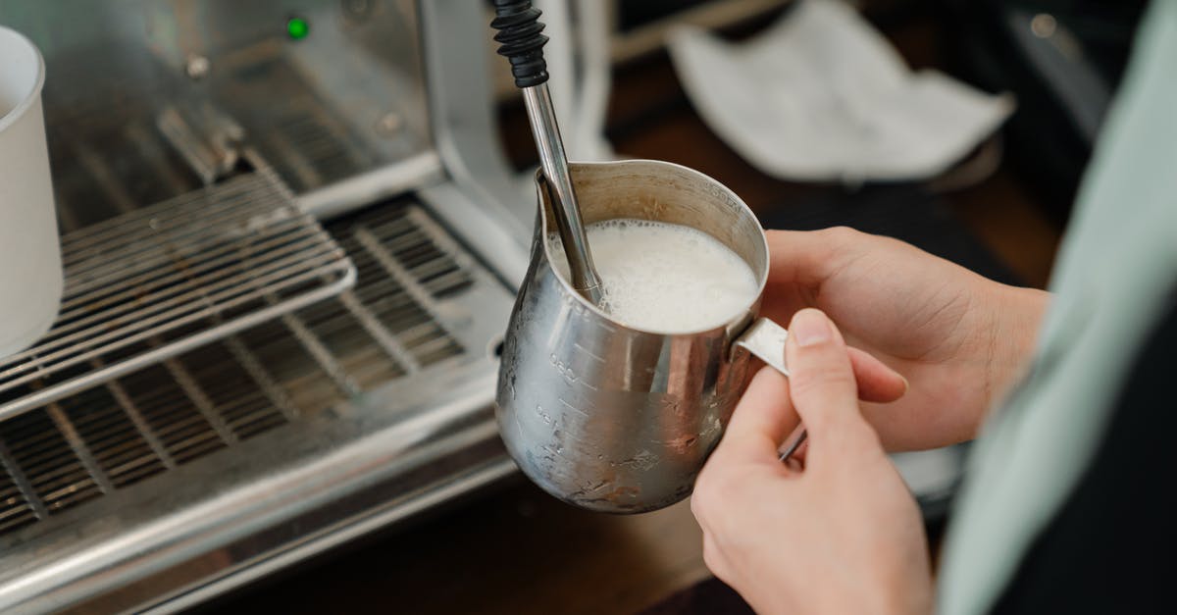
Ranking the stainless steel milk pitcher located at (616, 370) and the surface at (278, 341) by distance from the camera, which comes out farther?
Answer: The surface at (278, 341) is deeper.
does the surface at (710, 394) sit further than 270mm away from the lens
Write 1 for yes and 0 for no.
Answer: 1
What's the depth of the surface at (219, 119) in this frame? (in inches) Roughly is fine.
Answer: It's about 31in away.
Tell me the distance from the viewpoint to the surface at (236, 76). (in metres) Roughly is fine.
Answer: 0.79m, roughly.
